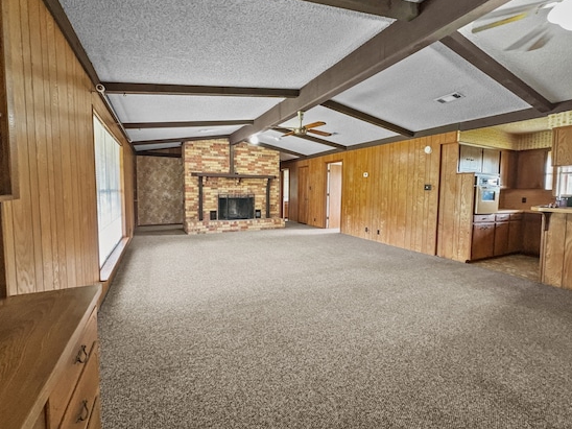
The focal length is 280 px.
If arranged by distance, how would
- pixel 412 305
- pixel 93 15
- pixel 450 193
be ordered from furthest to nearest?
pixel 450 193, pixel 412 305, pixel 93 15

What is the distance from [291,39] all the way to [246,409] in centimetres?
284

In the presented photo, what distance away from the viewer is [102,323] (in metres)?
2.48

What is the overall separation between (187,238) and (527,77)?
652 cm

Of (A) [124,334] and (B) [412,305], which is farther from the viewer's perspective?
(B) [412,305]

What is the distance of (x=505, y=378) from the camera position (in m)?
1.79

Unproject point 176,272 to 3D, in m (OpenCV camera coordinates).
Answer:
(-1.48, 0.79, 3.91)

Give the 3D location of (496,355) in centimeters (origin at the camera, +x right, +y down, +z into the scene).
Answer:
(151, 101, 202)

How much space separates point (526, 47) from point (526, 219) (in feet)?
15.3

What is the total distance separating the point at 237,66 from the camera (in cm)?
302

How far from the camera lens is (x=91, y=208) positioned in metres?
2.77

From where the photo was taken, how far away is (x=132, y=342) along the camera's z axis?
2186mm

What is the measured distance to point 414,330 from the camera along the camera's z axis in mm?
2365

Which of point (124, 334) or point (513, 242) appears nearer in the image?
point (124, 334)

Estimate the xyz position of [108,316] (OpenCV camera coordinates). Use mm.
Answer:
(-1589, 909, 2599)

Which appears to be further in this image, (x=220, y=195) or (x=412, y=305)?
(x=220, y=195)

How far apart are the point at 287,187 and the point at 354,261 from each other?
7120 millimetres

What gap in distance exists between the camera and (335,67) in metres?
3.19

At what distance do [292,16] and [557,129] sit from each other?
3853mm

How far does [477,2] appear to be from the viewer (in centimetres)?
174

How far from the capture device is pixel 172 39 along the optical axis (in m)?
2.37

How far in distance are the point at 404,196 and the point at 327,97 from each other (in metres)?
3.19

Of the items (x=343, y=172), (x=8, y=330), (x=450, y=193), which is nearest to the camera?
(x=8, y=330)
